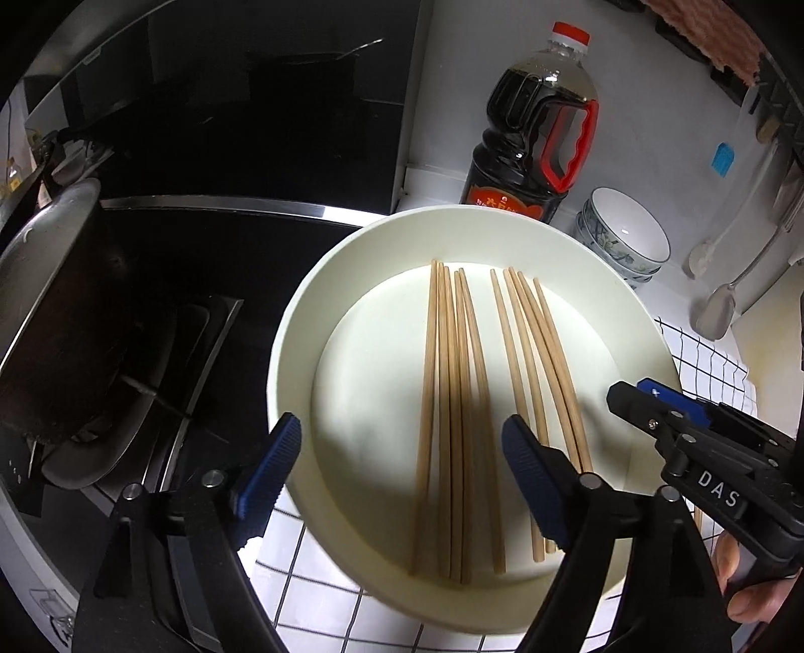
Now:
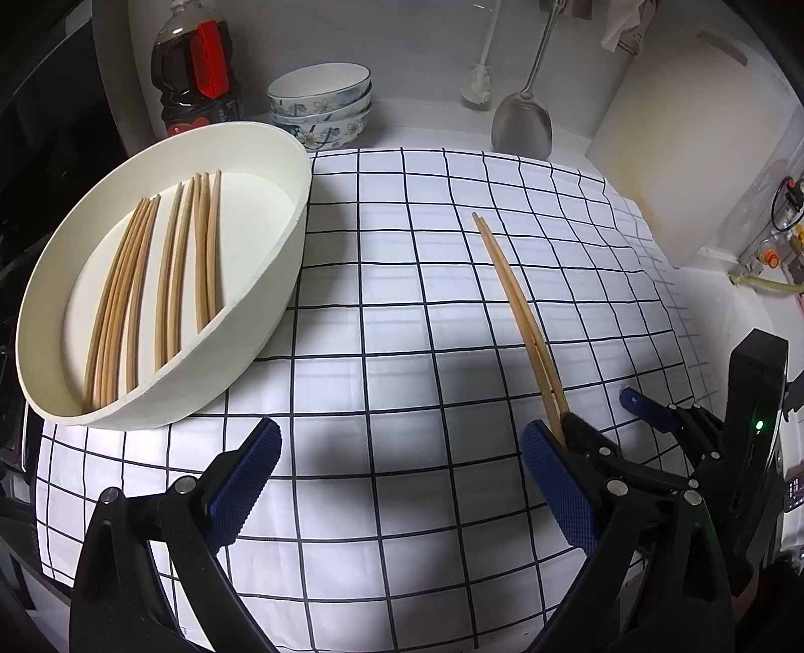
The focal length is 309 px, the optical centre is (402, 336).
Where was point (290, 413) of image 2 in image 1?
hidden
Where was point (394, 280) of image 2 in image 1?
hidden
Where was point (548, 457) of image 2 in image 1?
on the gripper
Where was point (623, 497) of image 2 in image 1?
on the gripper
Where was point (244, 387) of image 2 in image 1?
hidden
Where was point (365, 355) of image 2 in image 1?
hidden
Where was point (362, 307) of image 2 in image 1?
hidden
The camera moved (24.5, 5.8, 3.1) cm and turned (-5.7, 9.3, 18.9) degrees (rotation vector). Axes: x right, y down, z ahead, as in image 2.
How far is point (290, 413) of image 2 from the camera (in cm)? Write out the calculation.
In image 1: hidden, so can't triangulate
Depth by eye: about 17.8 cm
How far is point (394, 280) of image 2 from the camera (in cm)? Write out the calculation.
In image 1: hidden, so can't triangulate
Depth by eye: about 23.4 cm
